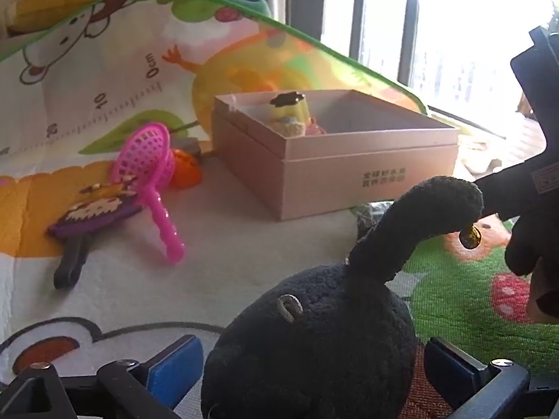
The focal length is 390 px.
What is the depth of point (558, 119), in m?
0.149
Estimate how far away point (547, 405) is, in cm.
8.0
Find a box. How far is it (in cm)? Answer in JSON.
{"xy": [376, 148], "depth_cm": 31.7}
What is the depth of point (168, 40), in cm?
53.9
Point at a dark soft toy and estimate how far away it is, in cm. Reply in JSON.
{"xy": [315, 364], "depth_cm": 9.7}
